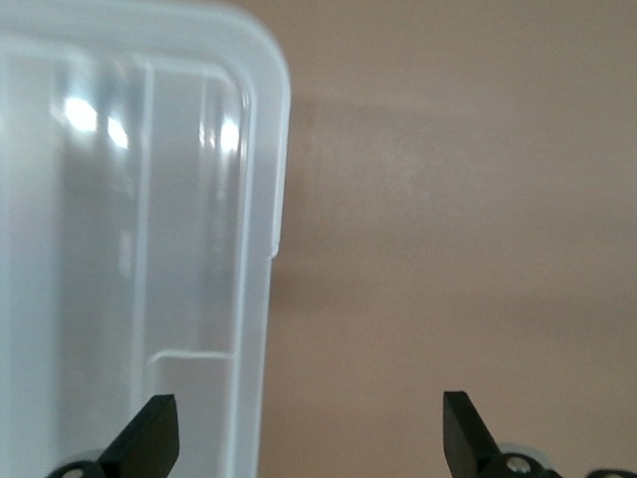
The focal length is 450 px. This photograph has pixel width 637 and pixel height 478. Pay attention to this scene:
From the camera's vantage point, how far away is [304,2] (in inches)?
14.48

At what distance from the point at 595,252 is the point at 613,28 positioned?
201 mm

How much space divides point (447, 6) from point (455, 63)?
47 mm

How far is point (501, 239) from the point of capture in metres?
0.404

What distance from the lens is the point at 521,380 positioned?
42.4 centimetres

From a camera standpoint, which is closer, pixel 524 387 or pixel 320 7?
pixel 320 7

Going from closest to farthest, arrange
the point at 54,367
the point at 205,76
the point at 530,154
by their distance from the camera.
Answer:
the point at 205,76 < the point at 54,367 < the point at 530,154

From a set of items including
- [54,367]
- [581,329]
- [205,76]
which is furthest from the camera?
[581,329]

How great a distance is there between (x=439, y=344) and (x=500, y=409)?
0.306 ft

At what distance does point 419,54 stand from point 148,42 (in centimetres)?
24.5

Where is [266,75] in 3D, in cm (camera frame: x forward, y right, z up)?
(19.4, -2.2, 7.0)

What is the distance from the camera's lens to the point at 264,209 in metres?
0.208

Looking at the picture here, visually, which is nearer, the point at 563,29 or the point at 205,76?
the point at 205,76

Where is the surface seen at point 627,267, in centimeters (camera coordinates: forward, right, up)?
(41.3, 29.5, -2.7)

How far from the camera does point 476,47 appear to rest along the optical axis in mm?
379

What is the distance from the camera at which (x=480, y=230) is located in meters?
0.402

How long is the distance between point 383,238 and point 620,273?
0.233 metres

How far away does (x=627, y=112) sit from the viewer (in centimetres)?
39.2

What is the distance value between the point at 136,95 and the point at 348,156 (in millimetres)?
171

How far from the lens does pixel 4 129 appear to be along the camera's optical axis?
330 mm

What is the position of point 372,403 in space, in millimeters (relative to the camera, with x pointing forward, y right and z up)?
(420, 50, -154)

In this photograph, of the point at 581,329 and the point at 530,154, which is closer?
the point at 530,154

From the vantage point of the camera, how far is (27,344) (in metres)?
0.363
